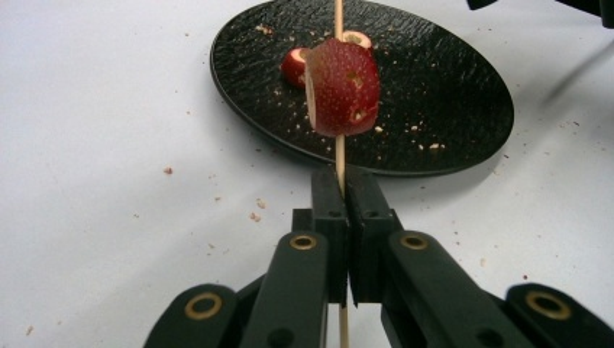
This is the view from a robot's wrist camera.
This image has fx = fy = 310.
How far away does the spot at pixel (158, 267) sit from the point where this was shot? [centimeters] Approximately 13.4 centimetres
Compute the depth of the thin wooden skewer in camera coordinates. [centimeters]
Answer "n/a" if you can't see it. Approximately 9.7 centimetres
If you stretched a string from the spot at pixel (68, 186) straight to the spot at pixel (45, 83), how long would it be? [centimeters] Approximately 9.2 centimetres
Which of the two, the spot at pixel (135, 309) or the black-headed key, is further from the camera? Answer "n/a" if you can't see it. n/a
